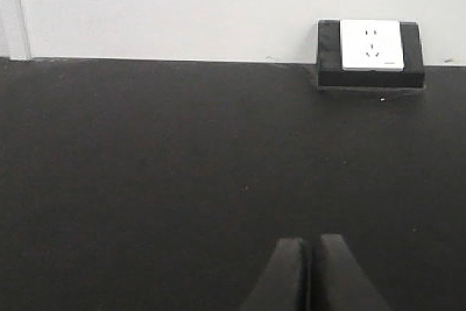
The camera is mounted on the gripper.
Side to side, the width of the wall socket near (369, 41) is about 8 centimetres.
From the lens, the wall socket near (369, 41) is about 81 centimetres away.
